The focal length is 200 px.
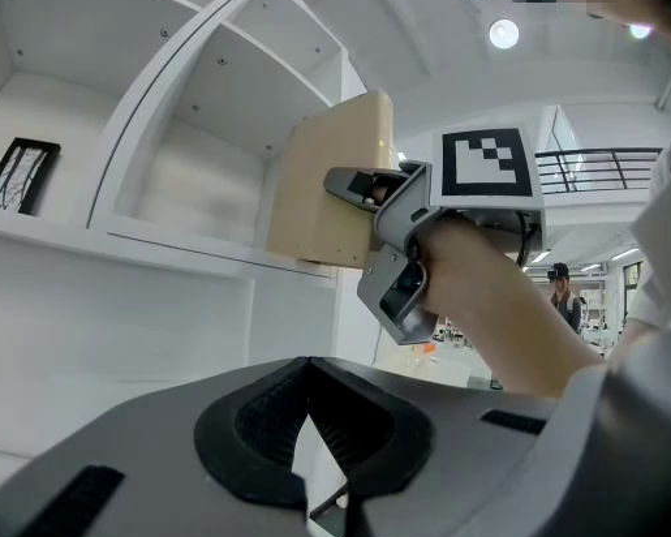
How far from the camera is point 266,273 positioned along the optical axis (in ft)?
0.64

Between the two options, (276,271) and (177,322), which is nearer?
(276,271)

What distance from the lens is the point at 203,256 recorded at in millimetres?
143

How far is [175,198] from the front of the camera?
289 mm

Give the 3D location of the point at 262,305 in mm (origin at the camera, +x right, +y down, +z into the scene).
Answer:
(-156, 82, 403)

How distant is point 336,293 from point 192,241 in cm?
21.0

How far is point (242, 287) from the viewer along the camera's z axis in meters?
0.41

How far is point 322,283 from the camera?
10.56 inches

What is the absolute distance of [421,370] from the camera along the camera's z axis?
118.0 centimetres

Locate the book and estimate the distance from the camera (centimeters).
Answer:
[313,218], 22.3 centimeters

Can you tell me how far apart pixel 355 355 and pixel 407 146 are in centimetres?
487.1

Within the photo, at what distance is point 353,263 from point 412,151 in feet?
17.19

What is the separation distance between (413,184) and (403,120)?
16.569 feet

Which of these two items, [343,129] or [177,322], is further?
[177,322]

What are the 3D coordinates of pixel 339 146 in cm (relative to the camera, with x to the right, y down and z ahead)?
(0.8, -14.4, 21.0)

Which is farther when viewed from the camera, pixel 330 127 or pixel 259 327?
pixel 259 327

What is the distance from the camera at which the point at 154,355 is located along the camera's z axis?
10.11 inches

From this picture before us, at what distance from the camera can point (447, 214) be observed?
12.4 centimetres
